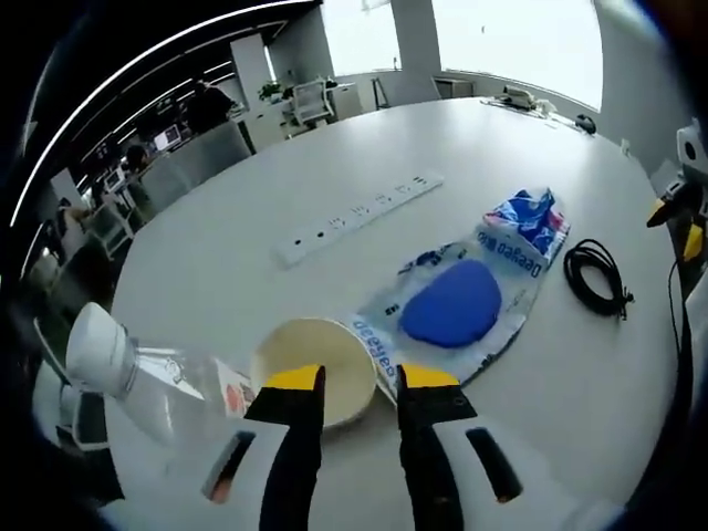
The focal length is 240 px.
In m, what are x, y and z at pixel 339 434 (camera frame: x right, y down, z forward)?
(-0.017, 0.137, 0.150)

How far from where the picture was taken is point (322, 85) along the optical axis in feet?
7.821

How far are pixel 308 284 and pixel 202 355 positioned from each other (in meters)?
0.157

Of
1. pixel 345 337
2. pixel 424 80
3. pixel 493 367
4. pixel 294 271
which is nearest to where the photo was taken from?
pixel 345 337

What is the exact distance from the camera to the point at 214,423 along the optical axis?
15.6cm

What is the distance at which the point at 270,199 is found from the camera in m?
0.418

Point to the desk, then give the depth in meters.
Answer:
[277, 177], 0.490 meters

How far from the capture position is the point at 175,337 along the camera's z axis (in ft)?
0.757

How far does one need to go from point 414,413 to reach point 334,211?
0.313m

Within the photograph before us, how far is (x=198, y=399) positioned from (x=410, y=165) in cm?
50.2

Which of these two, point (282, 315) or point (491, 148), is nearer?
point (282, 315)

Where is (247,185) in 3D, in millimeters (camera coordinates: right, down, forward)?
(-276, -189, 499)

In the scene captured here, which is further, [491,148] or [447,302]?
[491,148]

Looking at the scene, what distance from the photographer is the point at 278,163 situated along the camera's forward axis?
56.1cm

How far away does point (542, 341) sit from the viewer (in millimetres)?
165

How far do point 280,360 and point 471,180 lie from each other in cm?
39.4

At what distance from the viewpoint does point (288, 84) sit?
4117 mm

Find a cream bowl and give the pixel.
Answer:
[345, 374]

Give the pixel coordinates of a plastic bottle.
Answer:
(149,383)

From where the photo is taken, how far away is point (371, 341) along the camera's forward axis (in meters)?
0.184
